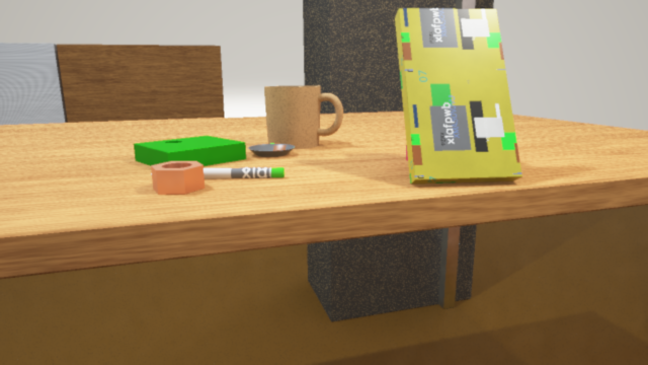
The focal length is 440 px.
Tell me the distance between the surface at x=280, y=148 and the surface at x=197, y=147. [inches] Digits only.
5
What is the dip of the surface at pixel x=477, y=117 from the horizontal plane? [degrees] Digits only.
62
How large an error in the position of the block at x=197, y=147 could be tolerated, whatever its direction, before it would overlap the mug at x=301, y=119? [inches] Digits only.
3
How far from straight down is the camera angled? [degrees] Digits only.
76
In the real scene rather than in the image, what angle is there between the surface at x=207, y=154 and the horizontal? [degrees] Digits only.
90
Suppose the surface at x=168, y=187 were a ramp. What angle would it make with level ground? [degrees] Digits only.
90
